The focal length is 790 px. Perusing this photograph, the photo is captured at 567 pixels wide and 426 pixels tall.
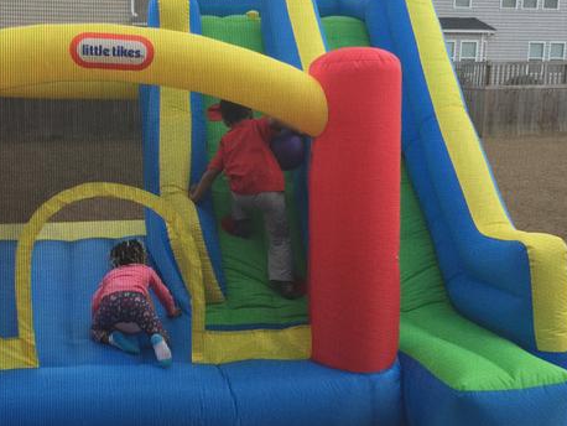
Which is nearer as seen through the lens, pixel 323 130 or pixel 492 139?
pixel 323 130

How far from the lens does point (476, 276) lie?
379cm

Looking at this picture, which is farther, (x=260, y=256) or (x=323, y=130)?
(x=260, y=256)

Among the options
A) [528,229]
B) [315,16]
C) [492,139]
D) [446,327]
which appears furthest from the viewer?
[492,139]

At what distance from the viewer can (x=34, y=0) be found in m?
15.8

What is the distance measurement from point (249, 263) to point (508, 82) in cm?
1385

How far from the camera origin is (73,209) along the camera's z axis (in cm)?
495

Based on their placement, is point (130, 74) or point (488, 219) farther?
point (488, 219)

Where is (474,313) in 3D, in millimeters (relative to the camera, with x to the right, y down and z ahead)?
(871, 463, 3757)

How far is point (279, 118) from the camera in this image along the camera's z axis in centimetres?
319

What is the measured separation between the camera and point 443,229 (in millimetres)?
4117

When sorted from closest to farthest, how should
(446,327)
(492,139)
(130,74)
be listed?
(130,74)
(446,327)
(492,139)

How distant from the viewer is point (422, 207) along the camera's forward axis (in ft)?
14.1

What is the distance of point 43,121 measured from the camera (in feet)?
11.0

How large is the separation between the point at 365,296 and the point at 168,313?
992 mm

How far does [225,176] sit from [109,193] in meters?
0.88

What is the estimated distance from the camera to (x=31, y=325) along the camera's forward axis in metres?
3.10

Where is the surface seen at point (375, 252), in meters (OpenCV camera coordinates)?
(0.36, 0.15, 3.21)

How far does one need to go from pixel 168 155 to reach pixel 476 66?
13.1 metres

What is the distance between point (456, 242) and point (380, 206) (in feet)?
2.92

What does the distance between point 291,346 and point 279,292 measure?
426mm

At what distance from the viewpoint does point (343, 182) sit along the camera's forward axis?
3163 mm

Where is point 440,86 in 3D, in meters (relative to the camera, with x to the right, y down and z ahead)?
(0.86, -0.70, 4.48)
